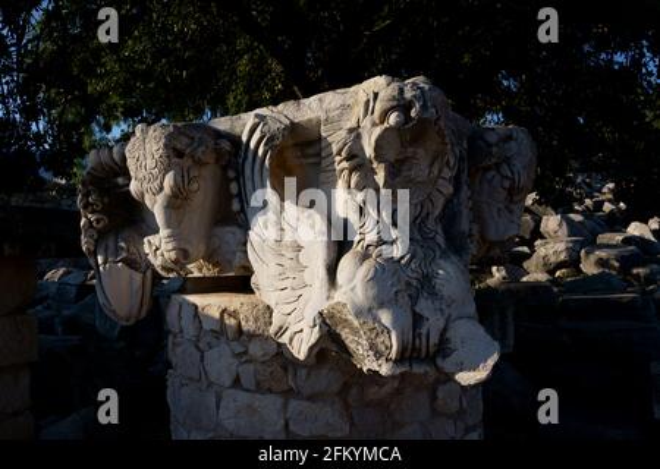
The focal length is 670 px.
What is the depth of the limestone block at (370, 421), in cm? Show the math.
Endpoints: (351, 420), (385, 420)
Real size ≈ 13.4 cm
Size in pixels = 385 - 351 = 34 px
Depth = focal length * real size / size in pixels = 670 * 13.4 / 34 = 264.1 cm
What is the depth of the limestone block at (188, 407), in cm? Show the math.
Endpoints: (174, 374), (174, 431)
Real size ≈ 25.3 cm
Size in pixels = 431 - 374 = 57 px
Depth = focal length * real size / size in pixels = 670 * 25.3 / 57 = 297.4 cm
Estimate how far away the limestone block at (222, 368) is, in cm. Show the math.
Endpoints: (222, 343), (223, 386)
Real size ≈ 18.0 cm
Size in pixels = sqrt((223 - 222)^2 + (386 - 343)^2) = 43 px
Depth = focal length * real size / size in pixels = 670 * 18.0 / 43 = 280.5 cm
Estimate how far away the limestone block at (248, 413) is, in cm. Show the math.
Endpoints: (218, 413), (284, 413)
Real size ≈ 26.7 cm
Size in pixels = 284 - 218 = 66 px
Depth = focal length * real size / size in pixels = 670 * 26.7 / 66 = 271.0 cm
